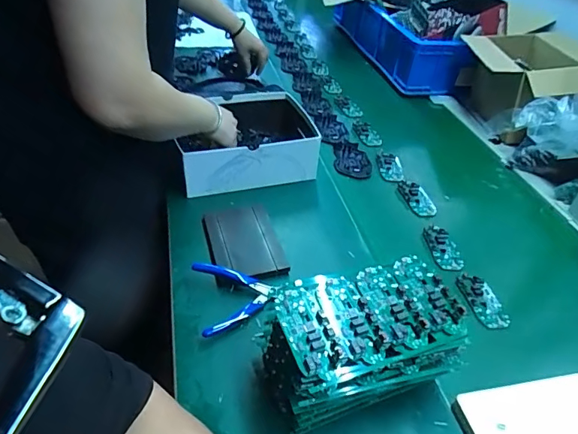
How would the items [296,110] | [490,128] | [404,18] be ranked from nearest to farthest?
[296,110]
[490,128]
[404,18]

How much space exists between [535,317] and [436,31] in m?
0.746

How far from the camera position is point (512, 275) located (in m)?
0.838

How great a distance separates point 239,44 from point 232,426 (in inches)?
30.04

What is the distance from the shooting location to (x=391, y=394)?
483 millimetres

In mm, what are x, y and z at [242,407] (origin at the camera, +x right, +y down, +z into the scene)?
(-49, 203, 475)

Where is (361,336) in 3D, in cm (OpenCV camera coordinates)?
(6.9, 11.4, 42.6)

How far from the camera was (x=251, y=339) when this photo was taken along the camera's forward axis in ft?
1.760

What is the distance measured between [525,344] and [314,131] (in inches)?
19.71

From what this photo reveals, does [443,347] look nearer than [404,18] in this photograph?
Yes

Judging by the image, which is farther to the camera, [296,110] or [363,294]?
[296,110]

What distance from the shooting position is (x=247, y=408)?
1.559ft

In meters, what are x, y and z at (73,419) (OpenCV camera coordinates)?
(-0.160, 0.150, 0.330)

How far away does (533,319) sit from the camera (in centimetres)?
76.0

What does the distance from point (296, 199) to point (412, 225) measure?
195mm

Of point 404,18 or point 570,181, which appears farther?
point 404,18

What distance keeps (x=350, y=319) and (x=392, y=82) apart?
831 mm

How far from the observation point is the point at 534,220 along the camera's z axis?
0.855 meters

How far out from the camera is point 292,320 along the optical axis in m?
0.427

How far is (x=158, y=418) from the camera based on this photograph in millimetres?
387

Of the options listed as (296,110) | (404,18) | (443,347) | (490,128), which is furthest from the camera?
(404,18)

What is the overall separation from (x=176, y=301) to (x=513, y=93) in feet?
2.968

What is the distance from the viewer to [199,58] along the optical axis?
1082 mm
